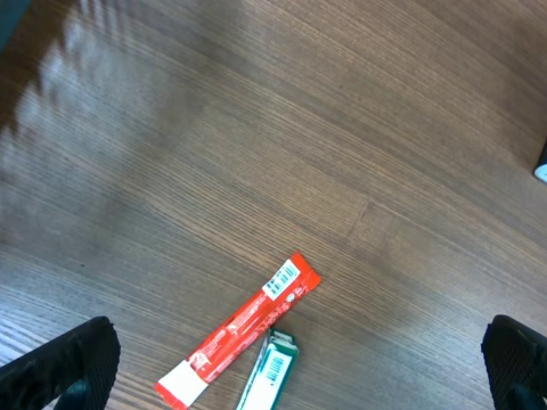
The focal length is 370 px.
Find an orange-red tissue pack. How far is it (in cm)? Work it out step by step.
Position in the image: (181, 385)
Edge pixels: (227, 321), (249, 344)
Span in pixels = √((249 − 227)² + (344 − 321)²) = 32 px
True span ≈ 2.6 cm
Depth = focal length × true span / span in pixels = 370 × 2.6 / 32 = 30.1 cm
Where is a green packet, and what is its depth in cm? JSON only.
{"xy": [277, 353], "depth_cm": 28.1}
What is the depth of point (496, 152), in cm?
36.4
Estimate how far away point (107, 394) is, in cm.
9.2
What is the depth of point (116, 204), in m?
0.290
